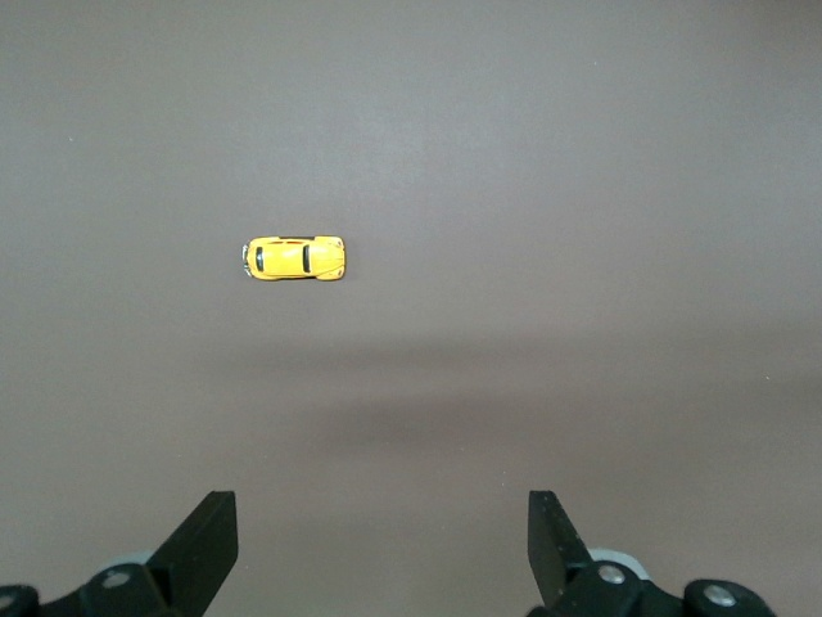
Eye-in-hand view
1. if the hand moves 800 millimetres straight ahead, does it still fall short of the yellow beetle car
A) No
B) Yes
A
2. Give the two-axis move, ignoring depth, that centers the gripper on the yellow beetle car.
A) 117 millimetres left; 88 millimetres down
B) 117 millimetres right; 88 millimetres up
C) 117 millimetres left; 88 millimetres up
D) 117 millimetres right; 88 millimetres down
C
